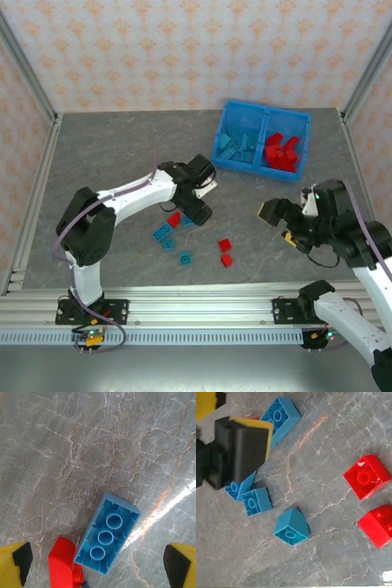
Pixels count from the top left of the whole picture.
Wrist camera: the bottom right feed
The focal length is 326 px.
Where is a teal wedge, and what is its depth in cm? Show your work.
Location: (291, 526)
Edge pixels: (275, 535), (306, 519)
Size in the image = sqrt((306 - 275)^2 + (535 - 519)^2) = 35 px
Real size: about 4.3 cm
Distance from the camera = focal length * real size / size in the image = 326 * 4.3 / 35 = 40.1 cm
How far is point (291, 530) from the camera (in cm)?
39.1
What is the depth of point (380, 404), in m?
0.311
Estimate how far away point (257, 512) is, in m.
0.429
